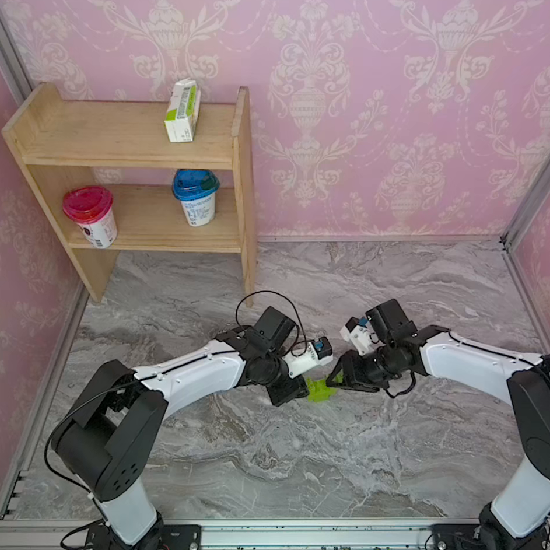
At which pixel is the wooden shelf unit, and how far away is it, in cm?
(105, 194), 86.7 cm
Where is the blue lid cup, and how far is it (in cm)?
(197, 196), 88.1 cm
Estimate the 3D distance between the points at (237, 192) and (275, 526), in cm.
61.2
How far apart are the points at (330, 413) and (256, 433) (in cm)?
15.9
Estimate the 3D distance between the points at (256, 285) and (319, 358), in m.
0.378
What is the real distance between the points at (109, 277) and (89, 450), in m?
0.748
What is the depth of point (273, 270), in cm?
116.1
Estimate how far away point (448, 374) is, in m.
0.641
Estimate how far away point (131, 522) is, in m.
0.605
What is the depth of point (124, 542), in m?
0.632
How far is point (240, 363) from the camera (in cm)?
63.0
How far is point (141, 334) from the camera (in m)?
1.043
